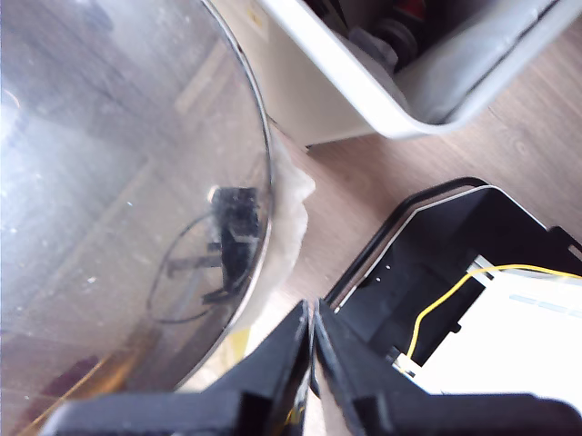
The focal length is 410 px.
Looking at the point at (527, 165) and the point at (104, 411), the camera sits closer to the point at (104, 411).
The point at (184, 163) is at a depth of two hundred five millimetres.
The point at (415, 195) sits eight hundred sixty-six millimetres from the camera.
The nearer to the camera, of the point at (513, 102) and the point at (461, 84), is the point at (461, 84).
